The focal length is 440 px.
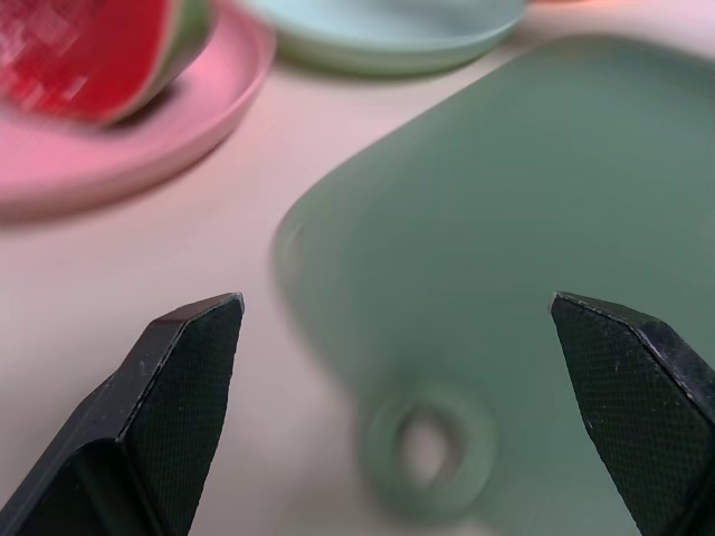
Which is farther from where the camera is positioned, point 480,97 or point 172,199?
point 480,97

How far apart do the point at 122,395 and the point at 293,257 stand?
10.7 centimetres

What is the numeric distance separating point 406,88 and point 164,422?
0.757 ft

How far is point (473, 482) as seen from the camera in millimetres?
117

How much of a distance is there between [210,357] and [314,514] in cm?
5.6

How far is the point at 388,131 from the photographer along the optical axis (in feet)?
0.729

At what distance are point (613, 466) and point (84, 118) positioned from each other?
0.241 metres

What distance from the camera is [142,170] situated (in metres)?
0.188

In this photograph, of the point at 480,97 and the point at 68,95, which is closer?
the point at 68,95

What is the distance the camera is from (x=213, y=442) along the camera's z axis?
0.082 metres

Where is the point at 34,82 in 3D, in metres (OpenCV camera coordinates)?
(-0.152, -0.089, 0.204)

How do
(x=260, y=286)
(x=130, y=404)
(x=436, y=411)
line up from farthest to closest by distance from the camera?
(x=260, y=286)
(x=436, y=411)
(x=130, y=404)

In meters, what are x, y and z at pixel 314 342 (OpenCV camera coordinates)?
(-0.014, 0.024, 0.144)

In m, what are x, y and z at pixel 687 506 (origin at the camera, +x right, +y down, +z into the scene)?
(0.046, 0.033, 0.061)

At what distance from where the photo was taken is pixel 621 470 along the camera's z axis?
0.075 m

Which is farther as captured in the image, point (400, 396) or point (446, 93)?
point (446, 93)

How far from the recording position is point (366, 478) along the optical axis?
11.8 cm

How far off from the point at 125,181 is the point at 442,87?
175 mm

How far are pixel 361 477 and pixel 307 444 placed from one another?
1.7 centimetres

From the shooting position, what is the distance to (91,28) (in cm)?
18.8

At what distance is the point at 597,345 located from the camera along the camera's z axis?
0.269ft

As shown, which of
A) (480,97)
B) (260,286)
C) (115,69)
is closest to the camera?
(260,286)

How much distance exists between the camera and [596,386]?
0.083 metres
